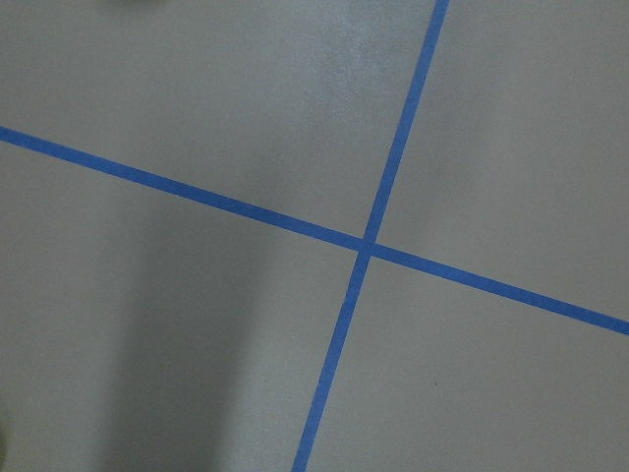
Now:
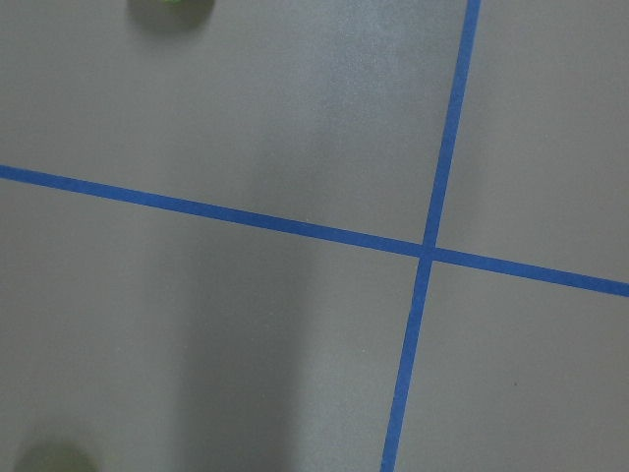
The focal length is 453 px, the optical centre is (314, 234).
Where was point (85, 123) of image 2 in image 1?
[32, 74]
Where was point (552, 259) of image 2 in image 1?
[484, 267]
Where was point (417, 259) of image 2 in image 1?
[356, 252]
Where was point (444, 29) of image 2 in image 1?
[409, 31]
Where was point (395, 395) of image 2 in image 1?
[319, 384]
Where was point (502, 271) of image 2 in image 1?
[436, 274]
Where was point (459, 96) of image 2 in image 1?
[415, 99]
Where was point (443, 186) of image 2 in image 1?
[390, 184]
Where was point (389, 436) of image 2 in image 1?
[309, 423]
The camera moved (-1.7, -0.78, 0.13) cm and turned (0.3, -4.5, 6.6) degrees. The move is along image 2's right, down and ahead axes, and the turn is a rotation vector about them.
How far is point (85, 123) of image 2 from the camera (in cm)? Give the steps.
In image 1: (32, 74)
Lens distortion: small
Without the rotation = (32, 74) rotated by (-0.3, 4.5, -6.6) degrees = (64, 114)
Shift in x = 64 − 85 = -21 px
Pixels from centre = 64 − 314 = -250 px
Depth = (focal length × move right − pixels from centre × move ahead) / shift = (453 × (-1.7) − (-250) × 0.13) / (-21) = (-770.1 − (-32.5)) / (-21) = -737.6 / (-21) = 35.1 cm
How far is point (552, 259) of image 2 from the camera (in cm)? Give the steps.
In image 1: (484, 267)
Lens distortion: small
Without the rotation = (484, 267) rotated by (-0.3, 4.5, -6.6) degrees = (529, 248)
Shift in x = 529 − 552 = -23 px
Pixels from centre = 529 − 314 = 215 px
Depth = (focal length × move right − pixels from centre × move ahead) / shift = (453 × (-1.7) − 215 × 0.13) / (-23) = (-770.1 − 27.95) / (-23) = -798.05 / (-23) = 34.7 cm
